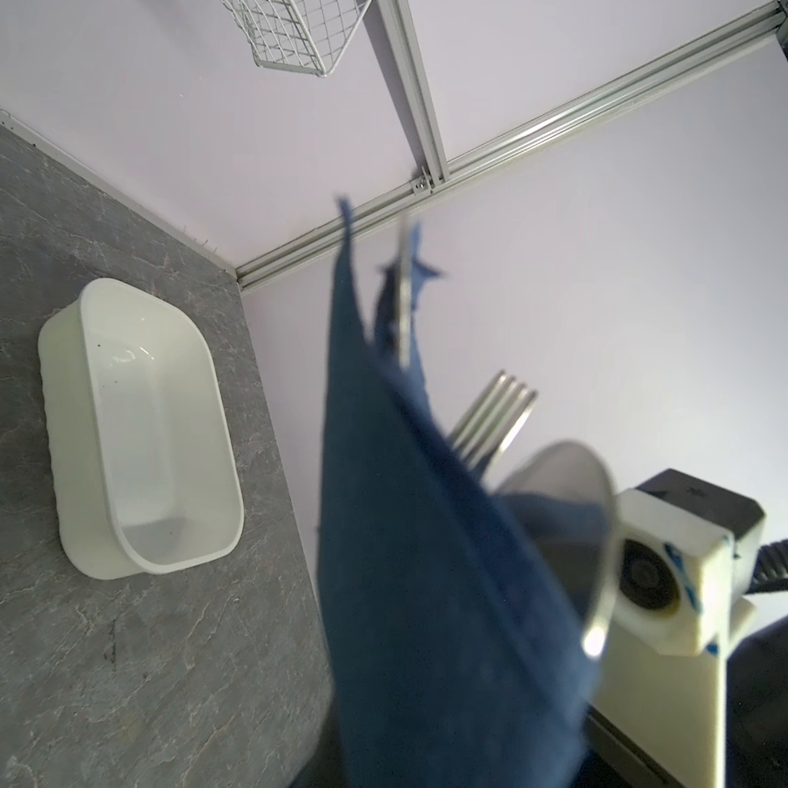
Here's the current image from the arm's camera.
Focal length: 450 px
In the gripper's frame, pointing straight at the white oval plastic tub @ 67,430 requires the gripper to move down.
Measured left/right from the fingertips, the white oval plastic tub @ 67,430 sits 25.1 cm left.
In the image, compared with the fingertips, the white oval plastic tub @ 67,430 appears higher.
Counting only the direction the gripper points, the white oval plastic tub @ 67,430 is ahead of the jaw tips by 24.2 cm.
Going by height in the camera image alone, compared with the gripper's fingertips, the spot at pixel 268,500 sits higher.
